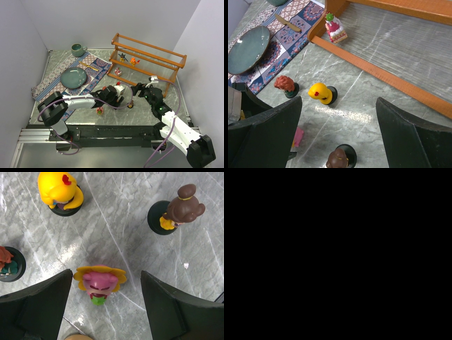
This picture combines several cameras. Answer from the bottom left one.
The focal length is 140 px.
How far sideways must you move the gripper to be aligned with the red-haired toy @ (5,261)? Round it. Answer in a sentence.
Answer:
Taken left-right from the claw, the red-haired toy @ (5,261) is located 11 cm left.
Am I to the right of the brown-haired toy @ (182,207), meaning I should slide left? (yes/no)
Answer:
No.
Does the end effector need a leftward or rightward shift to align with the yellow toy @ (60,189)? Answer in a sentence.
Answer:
Relative to the end effector, the yellow toy @ (60,189) falls on the left.
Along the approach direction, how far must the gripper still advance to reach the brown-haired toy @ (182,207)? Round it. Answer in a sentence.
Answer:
The brown-haired toy @ (182,207) lies ahead of the gripper tips, along the gripper axis, by 5 cm.
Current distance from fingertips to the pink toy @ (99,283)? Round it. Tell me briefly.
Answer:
Distance from the fingertips to the pink toy @ (99,283): 2 cm.
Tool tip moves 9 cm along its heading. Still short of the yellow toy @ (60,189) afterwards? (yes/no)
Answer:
No.
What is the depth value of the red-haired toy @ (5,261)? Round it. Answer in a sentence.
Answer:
The camera depth at the red-haired toy @ (5,261) is 15 cm.
